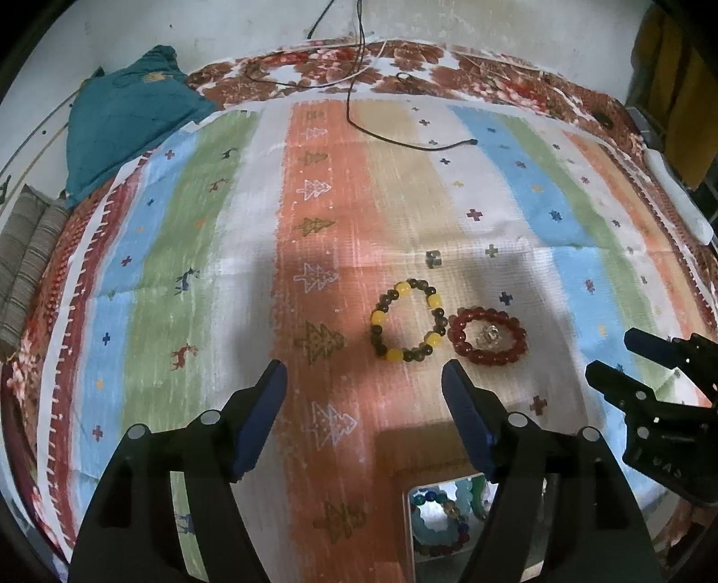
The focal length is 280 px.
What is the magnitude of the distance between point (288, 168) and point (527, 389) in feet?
1.272

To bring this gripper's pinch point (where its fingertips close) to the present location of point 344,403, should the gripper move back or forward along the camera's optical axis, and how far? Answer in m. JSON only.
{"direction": "forward", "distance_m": 0.076}

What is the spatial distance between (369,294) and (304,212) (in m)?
0.128

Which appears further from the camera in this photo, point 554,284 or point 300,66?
point 300,66

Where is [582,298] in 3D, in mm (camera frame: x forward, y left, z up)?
(258, -267, -4)

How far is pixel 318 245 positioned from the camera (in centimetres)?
28.1

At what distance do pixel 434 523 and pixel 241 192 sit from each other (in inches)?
16.23

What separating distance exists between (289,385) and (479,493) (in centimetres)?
18.2

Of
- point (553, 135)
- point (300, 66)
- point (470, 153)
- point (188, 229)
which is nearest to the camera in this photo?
point (188, 229)

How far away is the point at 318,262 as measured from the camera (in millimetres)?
272

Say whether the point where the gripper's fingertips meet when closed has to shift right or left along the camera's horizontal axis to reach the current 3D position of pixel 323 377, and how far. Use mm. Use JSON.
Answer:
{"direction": "left", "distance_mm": 32}

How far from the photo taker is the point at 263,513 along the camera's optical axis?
0.156m

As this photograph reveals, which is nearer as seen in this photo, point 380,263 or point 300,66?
point 380,263

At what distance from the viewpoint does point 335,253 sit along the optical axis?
0.277 meters

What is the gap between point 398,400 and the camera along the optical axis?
0.693 ft

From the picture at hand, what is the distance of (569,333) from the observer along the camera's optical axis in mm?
239

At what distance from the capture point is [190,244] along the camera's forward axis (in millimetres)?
277

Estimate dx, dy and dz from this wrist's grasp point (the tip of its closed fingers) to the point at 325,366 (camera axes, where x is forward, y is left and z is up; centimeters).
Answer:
(9.0, 3.1, -2.3)

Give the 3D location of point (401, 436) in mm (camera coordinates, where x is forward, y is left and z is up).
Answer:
(198, -30, -111)

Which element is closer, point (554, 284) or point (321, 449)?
point (321, 449)

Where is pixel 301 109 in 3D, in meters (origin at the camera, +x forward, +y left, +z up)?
(0.426, 0.117, 0.353)

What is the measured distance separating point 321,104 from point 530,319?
1.660ft

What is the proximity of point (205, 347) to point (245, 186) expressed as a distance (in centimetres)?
21.9

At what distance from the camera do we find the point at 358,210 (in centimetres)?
30.8

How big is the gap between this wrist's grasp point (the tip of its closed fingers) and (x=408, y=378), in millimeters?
104

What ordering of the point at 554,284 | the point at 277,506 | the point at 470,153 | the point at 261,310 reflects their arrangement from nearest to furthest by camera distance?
1. the point at 277,506
2. the point at 261,310
3. the point at 554,284
4. the point at 470,153

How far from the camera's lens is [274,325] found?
237mm
